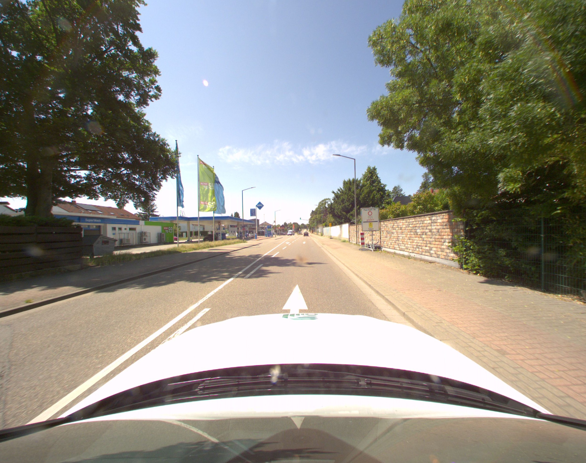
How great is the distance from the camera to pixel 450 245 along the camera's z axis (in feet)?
25.8

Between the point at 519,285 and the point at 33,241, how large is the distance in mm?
15052

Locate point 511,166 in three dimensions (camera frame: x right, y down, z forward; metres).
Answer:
(3.55, -1.03, 3.62)

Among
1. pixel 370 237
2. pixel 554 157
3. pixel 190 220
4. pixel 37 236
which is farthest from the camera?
pixel 190 220

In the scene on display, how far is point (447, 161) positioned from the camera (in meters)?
4.87

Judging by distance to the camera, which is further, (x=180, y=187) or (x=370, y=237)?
(x=180, y=187)

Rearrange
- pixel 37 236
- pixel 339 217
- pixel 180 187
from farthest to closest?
pixel 339 217 > pixel 180 187 > pixel 37 236

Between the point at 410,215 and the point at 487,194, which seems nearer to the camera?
the point at 487,194

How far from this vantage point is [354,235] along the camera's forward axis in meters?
23.2

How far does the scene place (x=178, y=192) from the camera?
2021cm

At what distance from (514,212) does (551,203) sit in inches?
64.4

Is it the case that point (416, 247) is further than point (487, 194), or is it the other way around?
point (416, 247)

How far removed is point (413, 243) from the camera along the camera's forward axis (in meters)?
10.6

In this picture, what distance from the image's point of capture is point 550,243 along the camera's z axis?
16.4 ft

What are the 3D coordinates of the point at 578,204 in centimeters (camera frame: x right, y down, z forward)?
(499, -45, 388)

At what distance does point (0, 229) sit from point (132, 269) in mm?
3953

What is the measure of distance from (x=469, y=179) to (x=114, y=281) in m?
10.7

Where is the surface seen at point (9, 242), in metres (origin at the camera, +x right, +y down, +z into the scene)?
(-9.74, 0.40, 7.42)

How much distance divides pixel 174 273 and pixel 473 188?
10.5m

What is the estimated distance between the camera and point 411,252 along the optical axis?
10.8m

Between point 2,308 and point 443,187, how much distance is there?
33.6 ft

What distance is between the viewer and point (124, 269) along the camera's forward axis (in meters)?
9.96

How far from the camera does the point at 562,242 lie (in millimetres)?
5216
